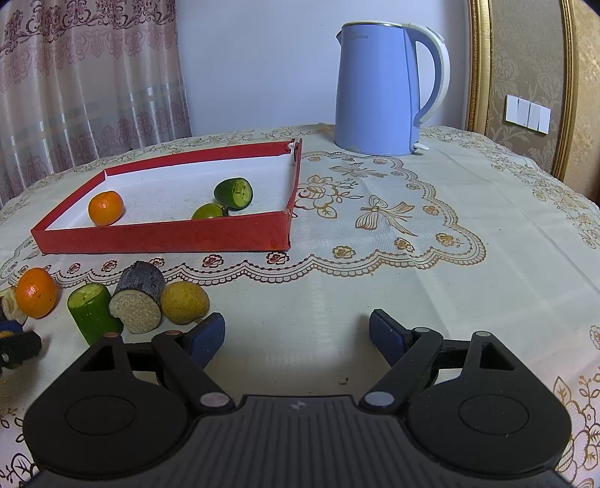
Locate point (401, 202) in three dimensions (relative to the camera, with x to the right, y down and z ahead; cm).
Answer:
(10.8, -5.0, 27.7)

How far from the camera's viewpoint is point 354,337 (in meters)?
0.151

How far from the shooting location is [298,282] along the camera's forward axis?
19.1 cm

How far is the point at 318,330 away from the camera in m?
0.156

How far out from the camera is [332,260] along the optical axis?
0.208 meters

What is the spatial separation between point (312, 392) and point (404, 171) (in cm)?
32.0

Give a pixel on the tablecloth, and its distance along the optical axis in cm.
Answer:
(375, 270), 19.6 cm

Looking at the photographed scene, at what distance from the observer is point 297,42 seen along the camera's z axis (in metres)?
0.846

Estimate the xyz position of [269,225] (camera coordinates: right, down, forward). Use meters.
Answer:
(-0.020, -0.017, 0.202)

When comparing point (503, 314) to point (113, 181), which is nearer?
point (503, 314)

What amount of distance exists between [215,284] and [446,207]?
9.50 inches

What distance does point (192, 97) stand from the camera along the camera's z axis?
111.6 cm

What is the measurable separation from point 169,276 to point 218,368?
95mm

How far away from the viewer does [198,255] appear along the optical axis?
0.221 metres

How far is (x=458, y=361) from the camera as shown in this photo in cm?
8.0

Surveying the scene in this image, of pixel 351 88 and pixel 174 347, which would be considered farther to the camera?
pixel 351 88

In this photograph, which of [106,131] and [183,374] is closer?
[183,374]

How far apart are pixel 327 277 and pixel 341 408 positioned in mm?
141
